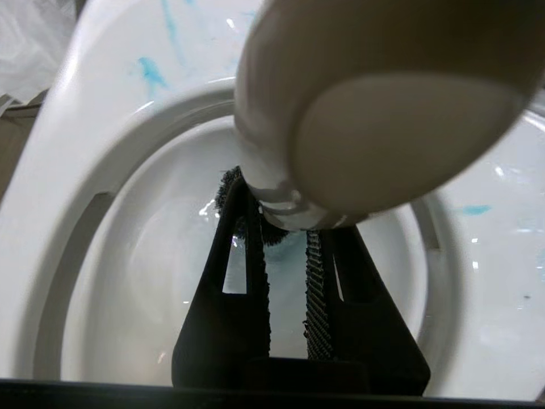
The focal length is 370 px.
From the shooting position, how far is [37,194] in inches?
9.50

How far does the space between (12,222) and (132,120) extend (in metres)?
0.110

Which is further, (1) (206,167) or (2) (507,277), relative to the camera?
(1) (206,167)

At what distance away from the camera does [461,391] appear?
24.0 cm

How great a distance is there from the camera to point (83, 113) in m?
0.242

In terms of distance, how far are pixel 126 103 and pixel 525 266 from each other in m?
0.278

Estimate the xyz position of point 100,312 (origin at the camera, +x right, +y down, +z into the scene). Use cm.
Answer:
(-16.0, 10.0, 32.8)

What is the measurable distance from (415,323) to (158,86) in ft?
0.861

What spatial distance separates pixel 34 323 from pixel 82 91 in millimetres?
172

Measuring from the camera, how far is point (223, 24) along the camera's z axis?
0.789ft

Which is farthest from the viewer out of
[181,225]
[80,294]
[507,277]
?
[181,225]

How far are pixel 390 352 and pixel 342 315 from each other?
0.040 feet

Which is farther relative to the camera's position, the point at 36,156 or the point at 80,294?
the point at 80,294

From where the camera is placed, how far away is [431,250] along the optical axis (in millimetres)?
292

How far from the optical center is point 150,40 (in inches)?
9.51

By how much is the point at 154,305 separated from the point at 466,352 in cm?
28.0

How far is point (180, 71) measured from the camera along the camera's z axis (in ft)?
0.791

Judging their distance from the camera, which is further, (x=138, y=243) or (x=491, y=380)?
(x=138, y=243)

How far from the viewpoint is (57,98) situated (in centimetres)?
24.2

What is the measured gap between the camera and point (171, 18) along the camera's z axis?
0.241 metres

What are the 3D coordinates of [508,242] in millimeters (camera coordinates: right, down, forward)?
(147, 24, 238)

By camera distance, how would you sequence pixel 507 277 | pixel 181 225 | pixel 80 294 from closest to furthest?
pixel 507 277
pixel 80 294
pixel 181 225

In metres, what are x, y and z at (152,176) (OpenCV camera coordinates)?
(-0.107, -0.025, 0.319)
